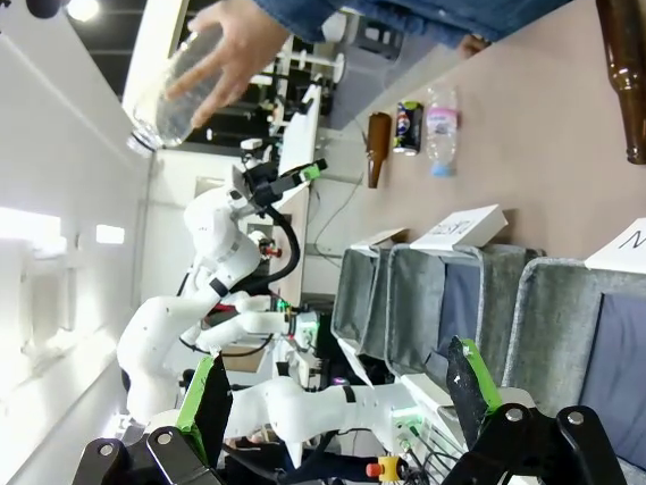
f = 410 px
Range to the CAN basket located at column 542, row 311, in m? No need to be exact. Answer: 0.39m
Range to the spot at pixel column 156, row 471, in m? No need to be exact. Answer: 0.09m
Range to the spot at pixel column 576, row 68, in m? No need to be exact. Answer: 0.42m
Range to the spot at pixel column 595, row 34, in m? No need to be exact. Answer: 0.37m
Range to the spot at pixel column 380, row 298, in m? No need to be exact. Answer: 0.74m
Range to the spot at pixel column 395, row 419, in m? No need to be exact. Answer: 0.88m
